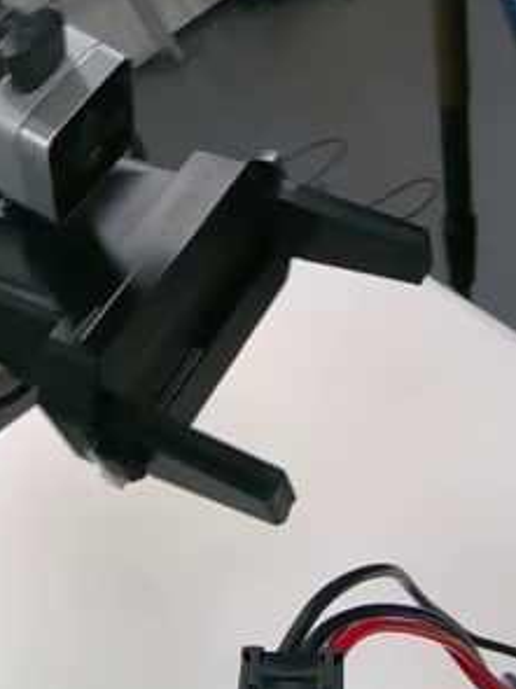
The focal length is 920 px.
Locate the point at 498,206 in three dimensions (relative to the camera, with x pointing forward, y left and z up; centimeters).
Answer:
(247.4, -65.5, 37.5)

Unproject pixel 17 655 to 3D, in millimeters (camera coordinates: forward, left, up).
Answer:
(886, 230, -298)

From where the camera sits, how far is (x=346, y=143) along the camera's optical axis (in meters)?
3.245

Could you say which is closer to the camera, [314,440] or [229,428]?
[314,440]

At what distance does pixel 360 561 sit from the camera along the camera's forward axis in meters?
0.753

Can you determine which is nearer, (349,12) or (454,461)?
(454,461)

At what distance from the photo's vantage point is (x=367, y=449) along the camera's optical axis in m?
0.852

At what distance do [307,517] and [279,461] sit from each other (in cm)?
9.3

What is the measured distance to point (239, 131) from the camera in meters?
3.843

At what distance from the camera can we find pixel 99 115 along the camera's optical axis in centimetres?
25.7

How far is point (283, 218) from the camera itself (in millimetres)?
331

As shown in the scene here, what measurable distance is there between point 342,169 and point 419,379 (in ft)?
7.537

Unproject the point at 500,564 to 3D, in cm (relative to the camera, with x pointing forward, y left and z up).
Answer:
(68.1, -18.3, -16.5)

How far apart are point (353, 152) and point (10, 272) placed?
2943 mm

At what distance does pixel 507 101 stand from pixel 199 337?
2815mm

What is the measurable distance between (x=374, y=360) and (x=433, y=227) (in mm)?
1680

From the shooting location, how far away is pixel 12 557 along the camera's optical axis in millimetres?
1015

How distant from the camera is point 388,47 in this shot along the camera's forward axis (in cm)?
370.0

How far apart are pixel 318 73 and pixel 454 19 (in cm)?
294.0

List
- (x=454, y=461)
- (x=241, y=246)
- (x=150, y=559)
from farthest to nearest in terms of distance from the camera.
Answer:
(x=150, y=559) > (x=454, y=461) > (x=241, y=246)

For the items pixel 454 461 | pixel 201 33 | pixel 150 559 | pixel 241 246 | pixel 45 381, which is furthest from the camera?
pixel 201 33

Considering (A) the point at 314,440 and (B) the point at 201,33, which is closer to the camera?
(A) the point at 314,440

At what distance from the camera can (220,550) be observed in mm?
851
